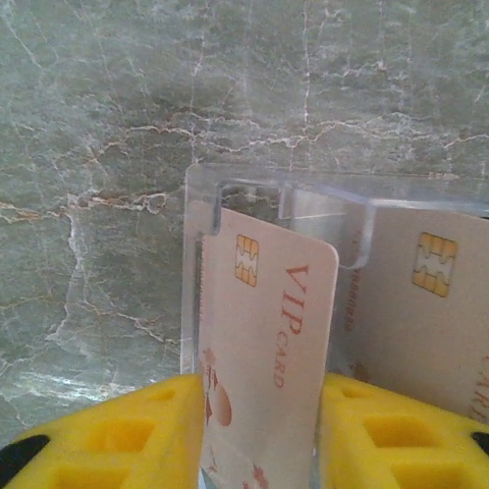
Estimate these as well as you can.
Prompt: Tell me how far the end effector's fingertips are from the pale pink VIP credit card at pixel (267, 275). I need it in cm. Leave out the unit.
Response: 3

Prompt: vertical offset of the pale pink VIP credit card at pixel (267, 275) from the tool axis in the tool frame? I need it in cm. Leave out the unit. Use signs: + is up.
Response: 3

